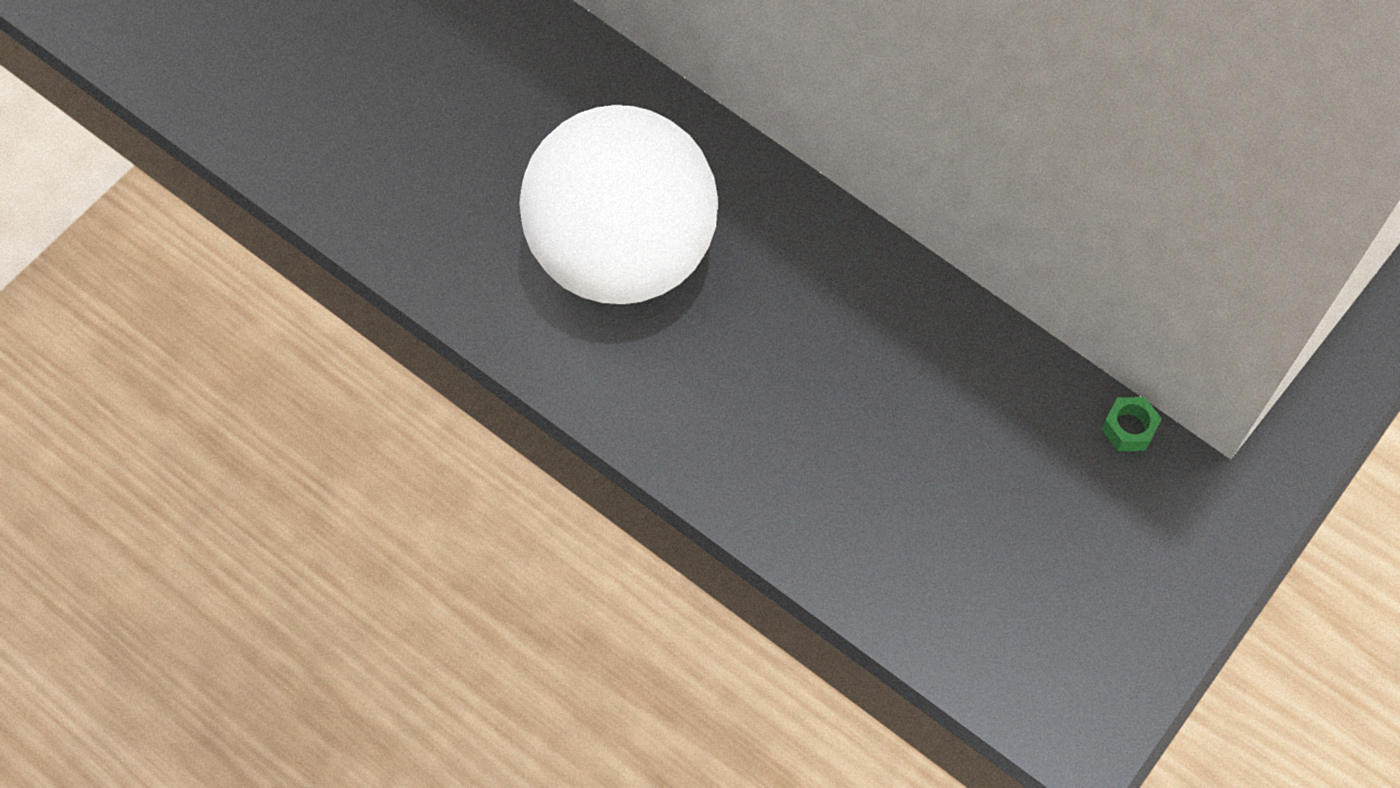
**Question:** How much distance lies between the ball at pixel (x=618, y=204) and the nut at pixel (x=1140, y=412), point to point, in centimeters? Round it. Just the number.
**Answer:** 11

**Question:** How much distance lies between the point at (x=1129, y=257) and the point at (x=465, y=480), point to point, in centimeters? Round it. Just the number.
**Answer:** 85

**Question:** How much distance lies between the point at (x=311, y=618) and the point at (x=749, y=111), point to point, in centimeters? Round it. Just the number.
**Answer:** 78

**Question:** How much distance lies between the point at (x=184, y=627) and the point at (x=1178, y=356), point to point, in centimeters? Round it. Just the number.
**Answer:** 87

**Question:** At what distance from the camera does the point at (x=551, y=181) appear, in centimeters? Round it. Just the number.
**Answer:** 36

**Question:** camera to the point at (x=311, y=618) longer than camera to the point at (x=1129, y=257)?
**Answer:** yes

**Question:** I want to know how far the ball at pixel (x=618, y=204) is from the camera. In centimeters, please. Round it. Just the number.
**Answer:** 35

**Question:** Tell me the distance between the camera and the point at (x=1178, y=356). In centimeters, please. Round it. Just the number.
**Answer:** 35

